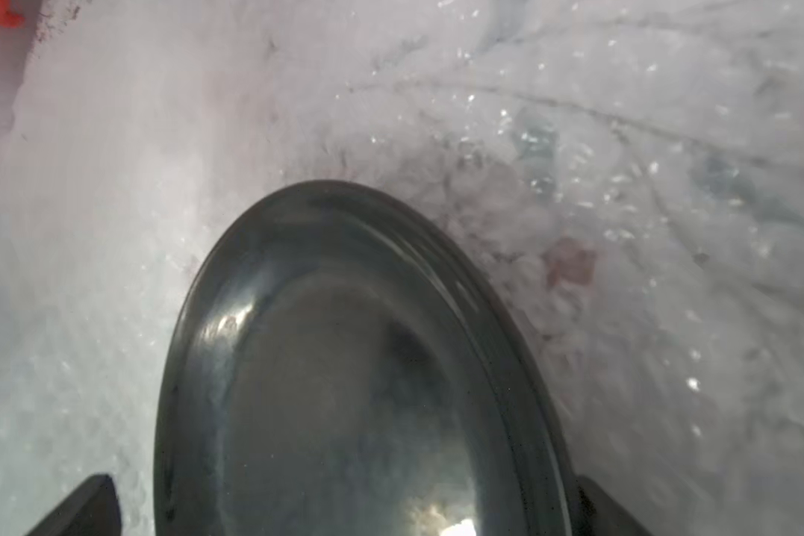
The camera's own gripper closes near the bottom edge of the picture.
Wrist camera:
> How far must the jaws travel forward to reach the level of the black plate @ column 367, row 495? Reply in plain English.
In the pointing direction, the distance still to close between the jaws and the black plate @ column 367, row 495 is 2 centimeters.
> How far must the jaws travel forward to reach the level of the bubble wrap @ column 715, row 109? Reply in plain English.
In the pointing direction, the distance still to close between the jaws and the bubble wrap @ column 715, row 109 is 4 centimeters.
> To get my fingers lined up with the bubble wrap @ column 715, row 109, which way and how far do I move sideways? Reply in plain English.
In the left-right direction, the bubble wrap @ column 715, row 109 is displaced from the claw by 7 centimeters right.
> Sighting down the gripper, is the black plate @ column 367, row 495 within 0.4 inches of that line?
no
